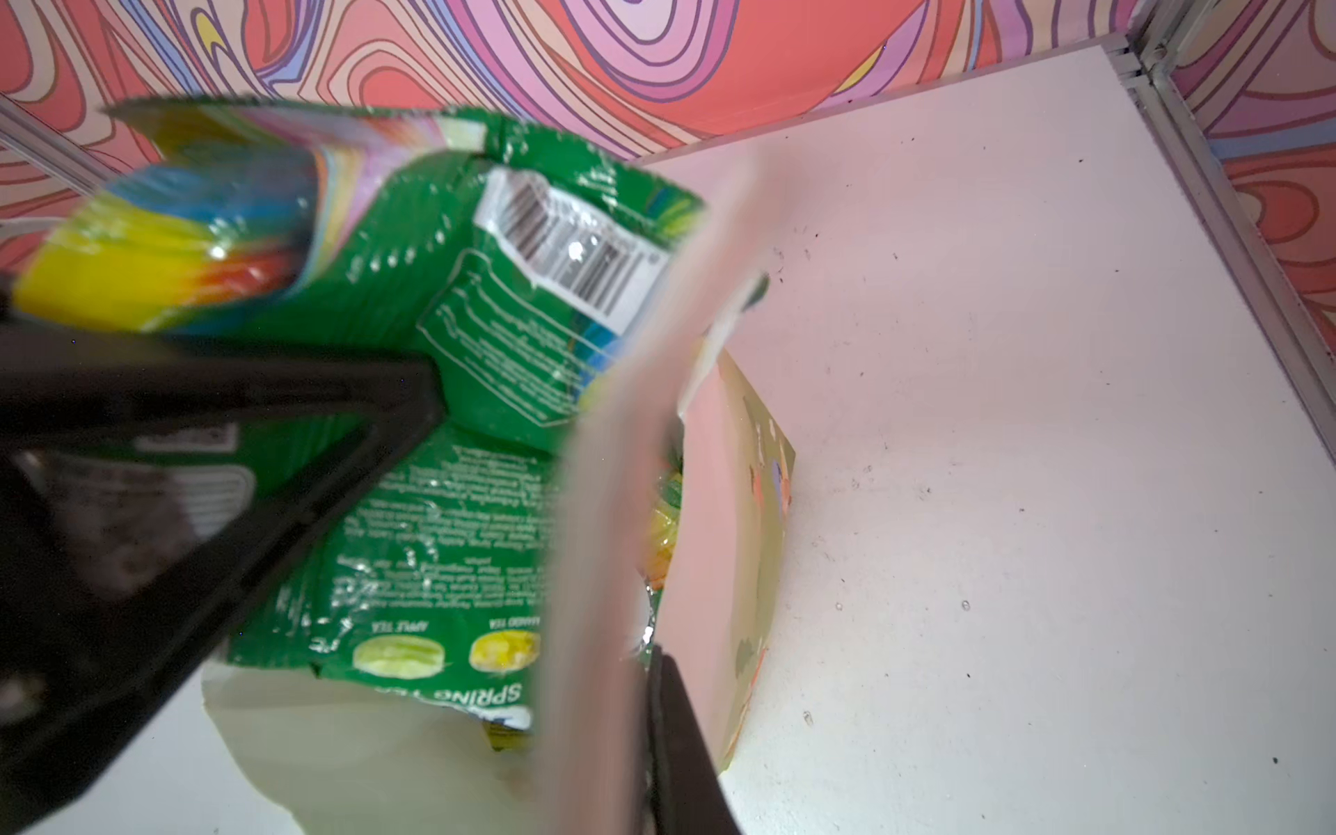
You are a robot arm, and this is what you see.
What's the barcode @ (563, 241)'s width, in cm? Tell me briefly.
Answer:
The barcode @ (563, 241) measures 1.6 cm across.
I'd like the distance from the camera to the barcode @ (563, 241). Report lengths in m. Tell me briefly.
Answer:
The camera sees the barcode @ (563, 241) at a depth of 0.083 m.
